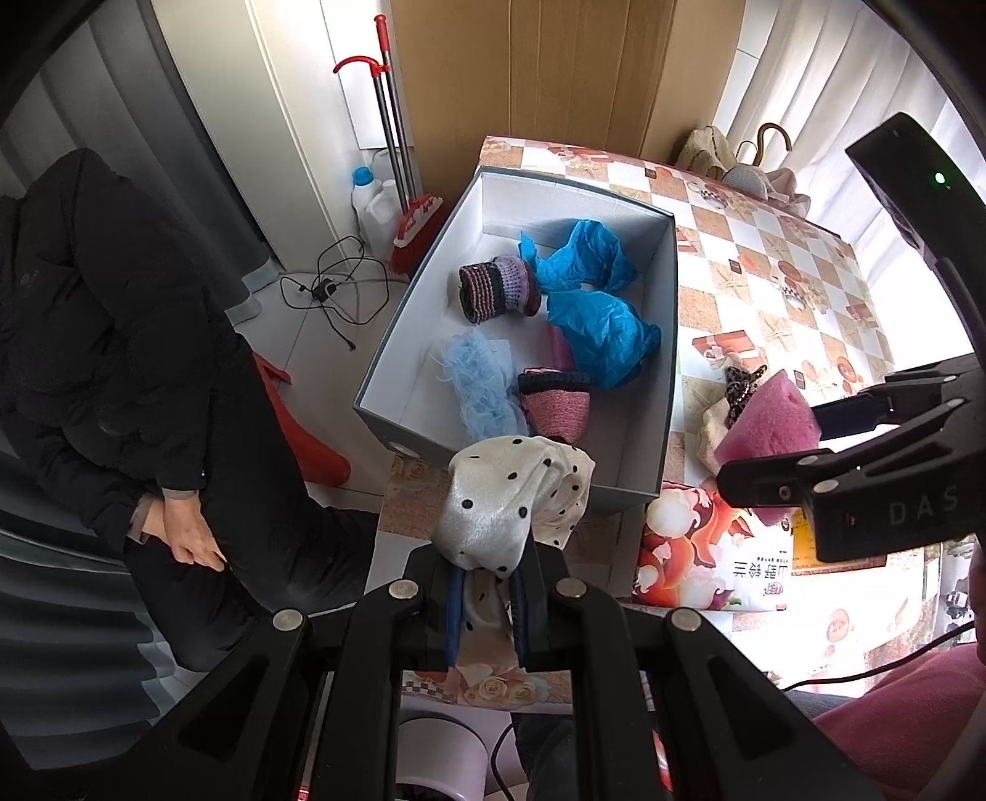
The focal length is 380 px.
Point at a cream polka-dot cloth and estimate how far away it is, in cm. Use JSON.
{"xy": [511, 485], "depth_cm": 8.9}
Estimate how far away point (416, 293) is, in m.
0.280
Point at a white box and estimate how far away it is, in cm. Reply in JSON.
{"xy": [405, 402], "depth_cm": 33.3}
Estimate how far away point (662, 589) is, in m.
0.220
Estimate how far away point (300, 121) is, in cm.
61.7
